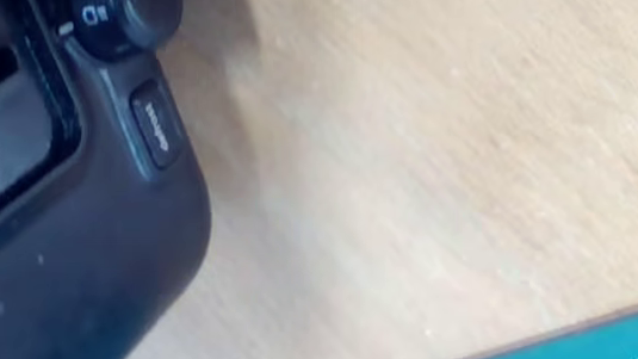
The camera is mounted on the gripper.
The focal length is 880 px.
The distance from the camera to the spot at pixel (315, 136) comes out to 32.7 cm.
The depth at the spot at pixel (41, 239) is 23.7 cm.
The depth of the spot at pixel (398, 311) is 35.0 cm.
The distance from the camera to the spot at pixel (297, 20) is 30.7 cm.
Seen from the camera, the spot at pixel (391, 26) lies at a depth of 29.4 cm.
